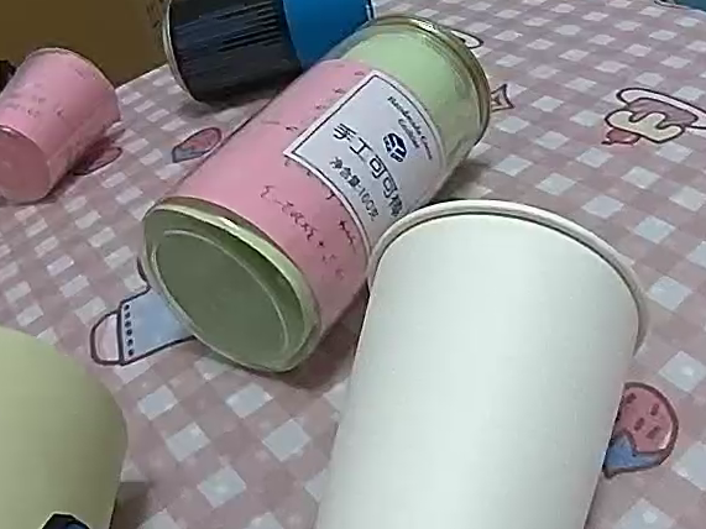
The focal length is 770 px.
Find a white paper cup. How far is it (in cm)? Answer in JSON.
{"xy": [501, 328], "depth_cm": 15.8}
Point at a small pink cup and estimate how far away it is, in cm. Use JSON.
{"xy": [55, 110], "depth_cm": 36.3}
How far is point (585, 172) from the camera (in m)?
0.297
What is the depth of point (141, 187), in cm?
36.4
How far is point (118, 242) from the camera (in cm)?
33.0
